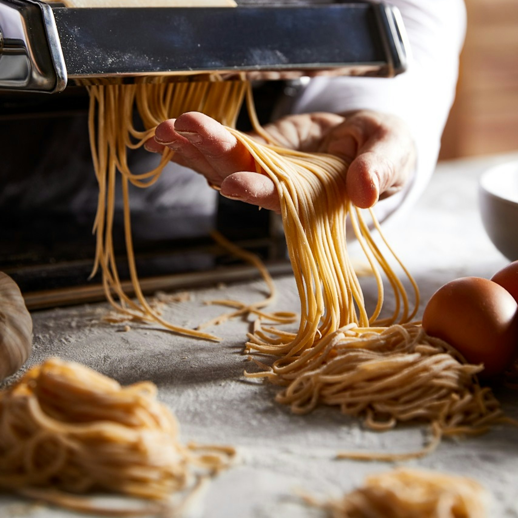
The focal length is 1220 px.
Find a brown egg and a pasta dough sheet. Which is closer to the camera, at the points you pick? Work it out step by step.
Brown egg: pixel (475, 321), depth ≈ 63.5 cm
Pasta dough sheet: pixel (142, 0), depth ≈ 70.0 cm
Depths: 63.5 < 70.0
Closer: brown egg
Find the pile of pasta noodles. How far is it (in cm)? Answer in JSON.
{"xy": [388, 381], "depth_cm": 62.0}
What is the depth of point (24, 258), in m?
0.80
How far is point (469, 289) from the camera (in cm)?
64.3
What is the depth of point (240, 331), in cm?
73.7
